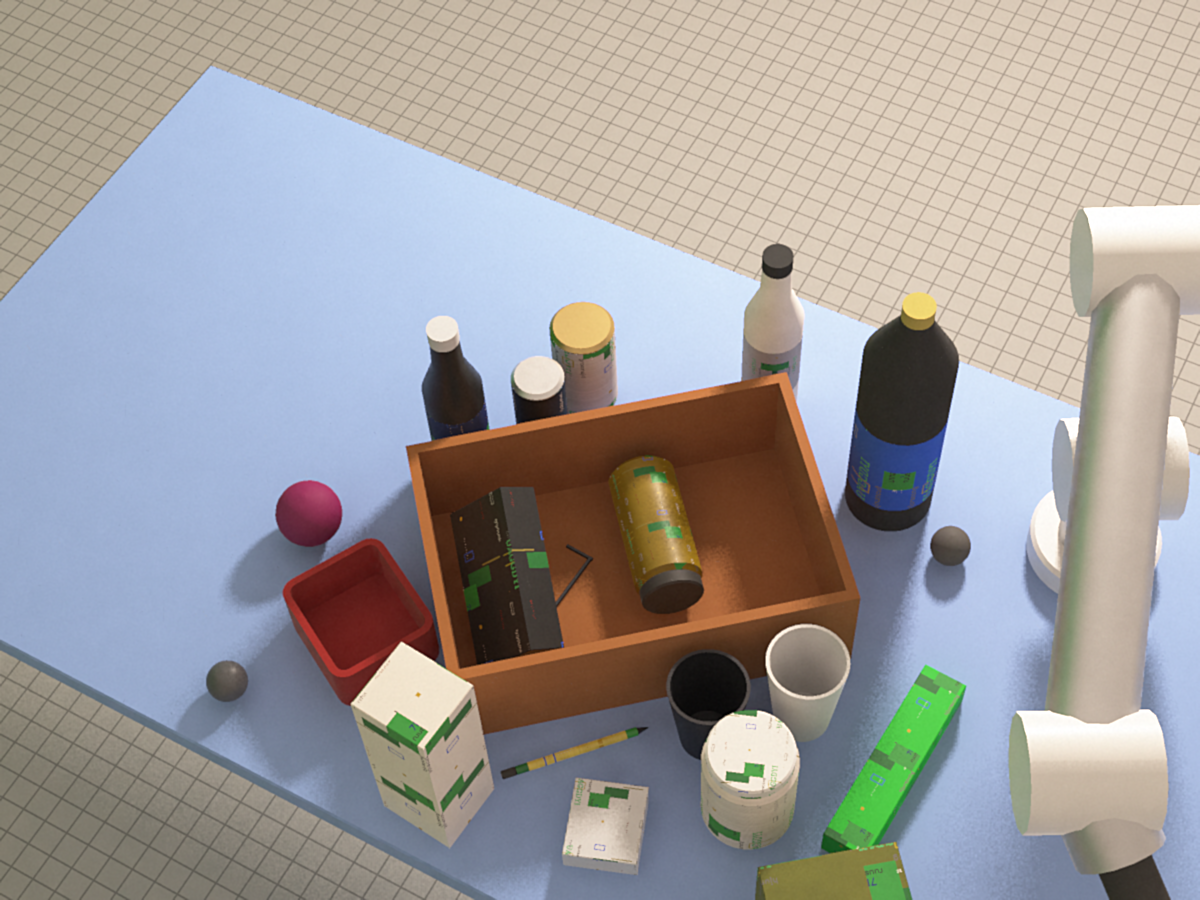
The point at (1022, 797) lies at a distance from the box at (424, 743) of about 1.6 ft.
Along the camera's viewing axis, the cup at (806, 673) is 5.8 ft out.
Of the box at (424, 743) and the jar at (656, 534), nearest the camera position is the box.
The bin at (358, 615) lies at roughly 6.1 ft from the camera.
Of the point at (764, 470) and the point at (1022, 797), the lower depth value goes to the point at (1022, 797).
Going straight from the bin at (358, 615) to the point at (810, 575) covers 1.5 ft.
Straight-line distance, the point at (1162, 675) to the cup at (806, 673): 1.1 ft.
